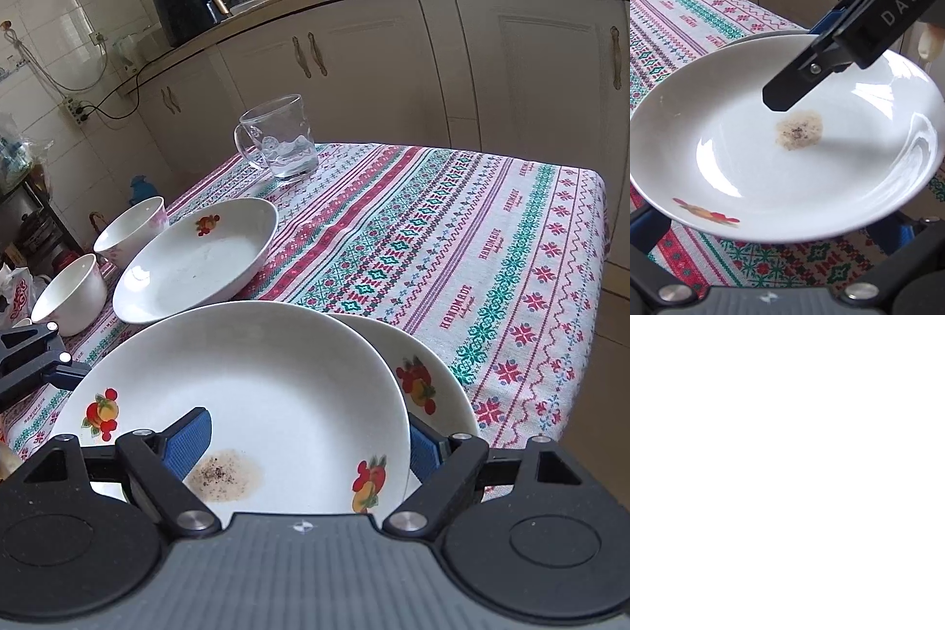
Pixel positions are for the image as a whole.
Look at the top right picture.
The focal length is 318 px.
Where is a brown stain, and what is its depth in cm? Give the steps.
Position in the image: (799, 129)
Opposite edges: (776, 133), (822, 126)
Size in pixels = √((822 − 776)² + (133 − 126)²) = 47 px
Real size ≈ 2.6 cm
Distance from the camera = focal length × real size / size in pixels = 318 × 2.6 / 47 = 17.6 cm
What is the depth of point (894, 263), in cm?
6.8
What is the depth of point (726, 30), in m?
0.338
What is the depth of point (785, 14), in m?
1.125
